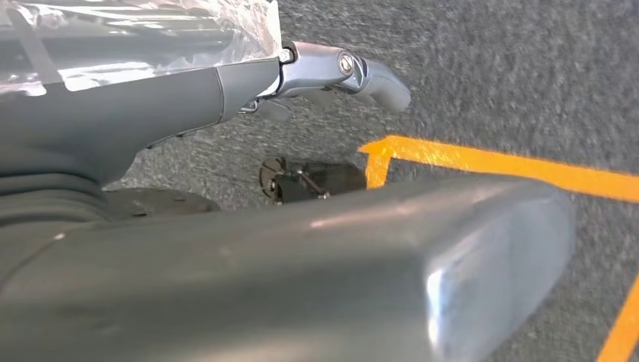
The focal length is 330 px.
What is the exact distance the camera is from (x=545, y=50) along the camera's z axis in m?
0.47

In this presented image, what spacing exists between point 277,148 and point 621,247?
1.918ft

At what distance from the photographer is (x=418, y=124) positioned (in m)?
0.53

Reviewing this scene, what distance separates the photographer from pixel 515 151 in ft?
1.66

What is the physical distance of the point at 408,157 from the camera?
0.55 metres

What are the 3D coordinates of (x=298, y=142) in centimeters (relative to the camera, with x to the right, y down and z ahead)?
(-4.3, -7.5, 58.7)

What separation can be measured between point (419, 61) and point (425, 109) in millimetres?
75

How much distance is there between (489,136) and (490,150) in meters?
0.02

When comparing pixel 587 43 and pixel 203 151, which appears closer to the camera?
pixel 587 43

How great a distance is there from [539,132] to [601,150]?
0.09 metres

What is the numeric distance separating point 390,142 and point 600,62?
31.2cm

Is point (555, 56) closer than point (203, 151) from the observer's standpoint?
Yes

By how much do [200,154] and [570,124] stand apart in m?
0.64

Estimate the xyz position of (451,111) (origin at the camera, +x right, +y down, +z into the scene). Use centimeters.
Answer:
(20.6, -11.4, 51.4)

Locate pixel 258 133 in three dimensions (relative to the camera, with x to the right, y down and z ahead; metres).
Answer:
(-0.116, -0.093, 0.601)

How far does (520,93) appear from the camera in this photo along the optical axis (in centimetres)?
48.7

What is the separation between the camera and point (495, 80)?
1.606 ft

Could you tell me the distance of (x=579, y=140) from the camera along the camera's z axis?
1.587ft

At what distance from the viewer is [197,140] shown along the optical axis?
0.64m

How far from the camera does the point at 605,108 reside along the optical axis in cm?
46.7
